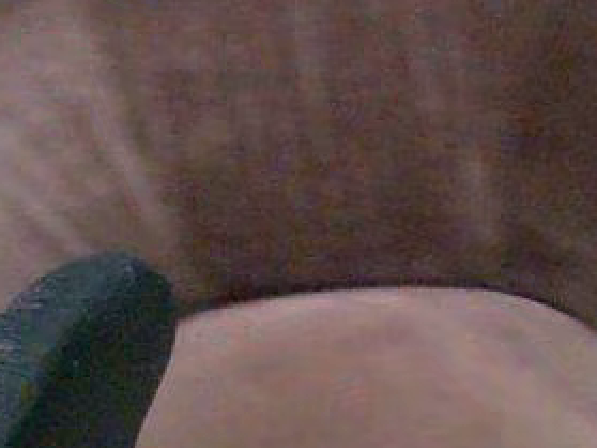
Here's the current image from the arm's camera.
From the viewpoint of this photo, pixel (138, 230) is 34.7 in away.
Looking through the camera, pixel (234, 309) is about 36.0 in away.
Seen from the camera, pixel (394, 136) lies at a depth of 32.5 in.
